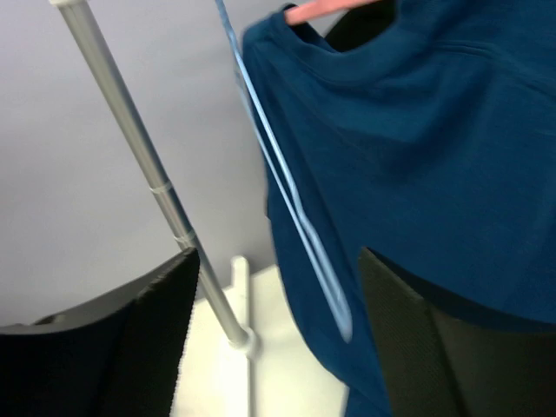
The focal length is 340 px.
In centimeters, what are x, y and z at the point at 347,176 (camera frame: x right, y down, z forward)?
(6.2, -3.3, 31.9)

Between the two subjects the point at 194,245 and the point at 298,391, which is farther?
the point at 298,391

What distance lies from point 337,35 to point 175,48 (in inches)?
10.45

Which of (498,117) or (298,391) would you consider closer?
(498,117)

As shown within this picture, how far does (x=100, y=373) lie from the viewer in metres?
0.070

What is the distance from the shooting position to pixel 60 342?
0.058 metres

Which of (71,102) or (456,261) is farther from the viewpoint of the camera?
(71,102)

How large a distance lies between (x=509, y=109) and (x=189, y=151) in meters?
0.436

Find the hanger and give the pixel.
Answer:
(323,9)

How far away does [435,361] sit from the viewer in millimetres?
78

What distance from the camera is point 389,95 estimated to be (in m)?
0.240

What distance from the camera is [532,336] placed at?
0.048m

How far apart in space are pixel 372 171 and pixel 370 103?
0.059 meters

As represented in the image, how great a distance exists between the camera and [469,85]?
0.190m

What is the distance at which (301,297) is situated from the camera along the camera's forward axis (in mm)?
448

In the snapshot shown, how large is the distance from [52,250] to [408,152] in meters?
0.547

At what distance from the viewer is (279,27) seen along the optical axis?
0.303m

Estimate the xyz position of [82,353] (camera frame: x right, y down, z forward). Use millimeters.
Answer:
(-38, 27, 64)
